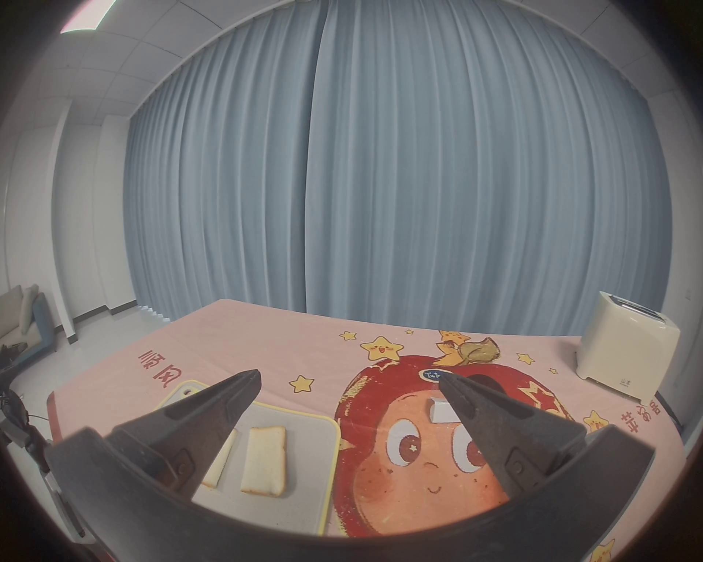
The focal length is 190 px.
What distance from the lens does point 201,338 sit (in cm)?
34.2

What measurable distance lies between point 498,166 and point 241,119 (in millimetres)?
1400

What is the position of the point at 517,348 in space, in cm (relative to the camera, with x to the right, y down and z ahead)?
(37.2, 15.2, 32.8)

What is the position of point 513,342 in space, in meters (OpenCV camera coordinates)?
(0.382, 0.144, 0.352)

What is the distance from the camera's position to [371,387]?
26.5cm

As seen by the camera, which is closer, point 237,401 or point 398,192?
point 237,401

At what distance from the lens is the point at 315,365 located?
308 millimetres

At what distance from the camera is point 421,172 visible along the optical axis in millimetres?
741

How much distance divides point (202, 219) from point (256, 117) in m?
0.767

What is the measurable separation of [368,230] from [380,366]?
2.323 ft

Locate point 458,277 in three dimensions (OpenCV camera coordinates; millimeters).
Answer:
(502, -18, 815)

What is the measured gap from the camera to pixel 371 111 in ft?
2.330

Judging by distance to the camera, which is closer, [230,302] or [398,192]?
[230,302]

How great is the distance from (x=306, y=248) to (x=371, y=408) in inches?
31.78

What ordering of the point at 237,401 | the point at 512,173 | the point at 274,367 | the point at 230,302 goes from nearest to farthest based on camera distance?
1. the point at 237,401
2. the point at 274,367
3. the point at 230,302
4. the point at 512,173

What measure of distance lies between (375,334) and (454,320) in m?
0.660

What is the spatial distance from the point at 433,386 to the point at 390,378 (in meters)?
0.069

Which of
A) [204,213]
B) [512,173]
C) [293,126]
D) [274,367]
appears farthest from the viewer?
[204,213]

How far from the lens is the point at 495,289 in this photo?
2.571 ft

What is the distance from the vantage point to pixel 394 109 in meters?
0.667

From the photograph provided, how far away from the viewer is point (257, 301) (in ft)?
3.815

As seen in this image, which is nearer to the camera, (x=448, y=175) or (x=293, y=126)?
(x=448, y=175)

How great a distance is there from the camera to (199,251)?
118.4cm
